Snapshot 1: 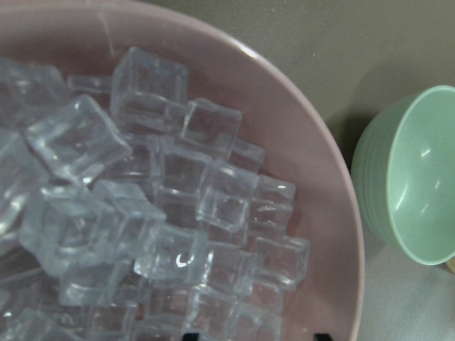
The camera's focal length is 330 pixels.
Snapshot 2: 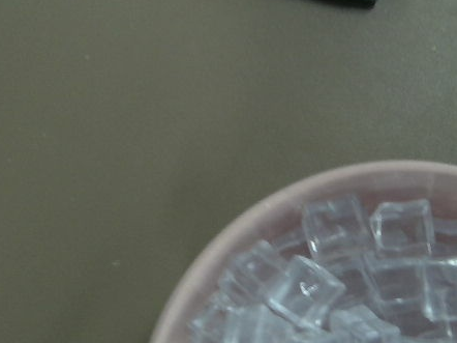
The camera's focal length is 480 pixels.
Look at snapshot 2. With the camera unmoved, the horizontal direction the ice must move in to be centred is left.
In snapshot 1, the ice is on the left.
